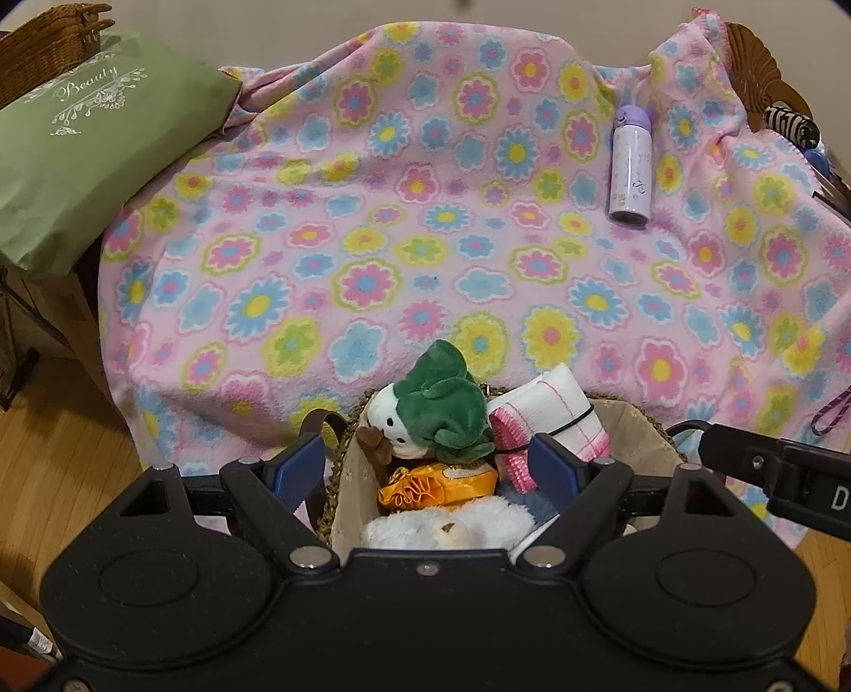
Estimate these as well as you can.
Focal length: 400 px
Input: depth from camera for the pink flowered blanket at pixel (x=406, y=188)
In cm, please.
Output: Estimated at 53.2 centimeters.
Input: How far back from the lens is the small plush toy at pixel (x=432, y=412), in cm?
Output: The depth is 24.8 centimeters.
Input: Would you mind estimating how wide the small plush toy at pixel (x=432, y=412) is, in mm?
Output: Maybe 72 millimeters.
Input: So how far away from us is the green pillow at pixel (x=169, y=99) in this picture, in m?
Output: Roughly 0.374 meters.
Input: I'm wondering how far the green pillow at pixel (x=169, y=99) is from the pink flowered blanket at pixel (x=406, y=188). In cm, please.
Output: Best guess: 37.5 centimeters.
